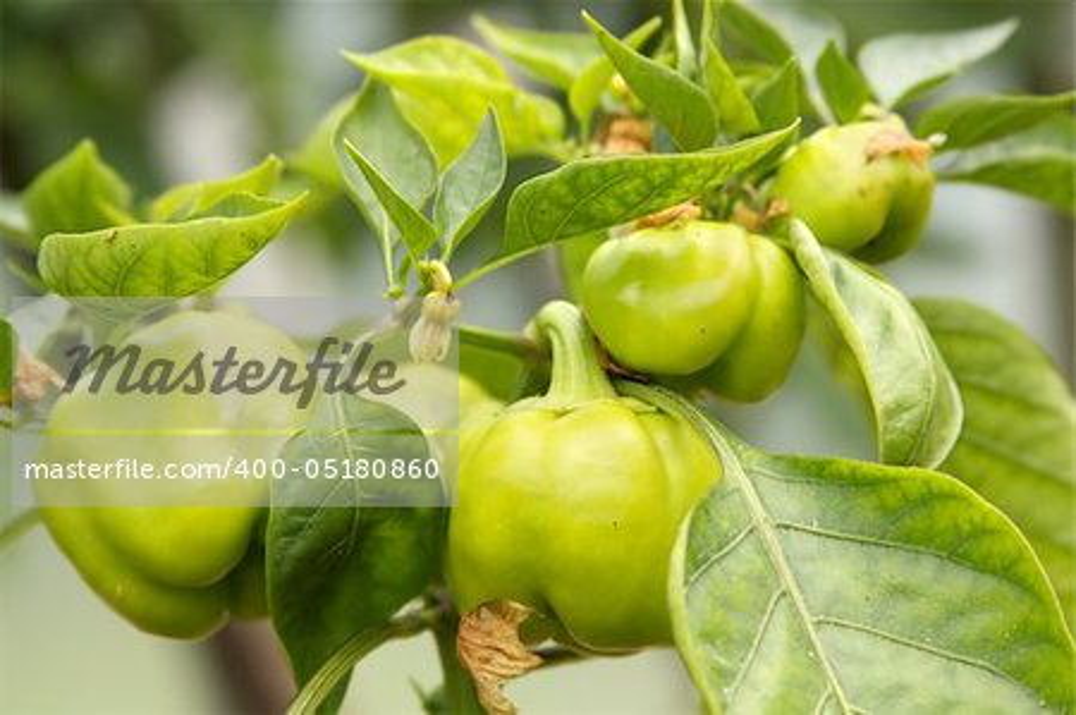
Quick sanity check: the pepper stem at (570, 357) more than 30 cm out from the camera?
[A] No
[B] Yes
B
In this picture, how far from the camera is pixel (838, 297)?
[A] 119.7 cm
[B] 77.0 cm
B
Estimate how far from the lens the green leaf at (620, 190) is.
[A] 36.5 cm
[B] 75.3 cm
[C] 17.7 cm
B
How far from the camera would you say pixel (87, 280) is?
[A] 120.8 cm
[B] 77.5 cm
B
If you stretched a string from the pepper stem at (570, 357) straight to the green leaf at (620, 190), how long would it be?
[A] 6.4 cm
[B] 26.4 cm
[C] 53.4 cm
[D] 13.0 cm
A
Judging from the image, how far is the unripe pepper fruit at (577, 500) from pixel (87, 280)?
[A] 14.7 cm
[B] 7.0 cm
A
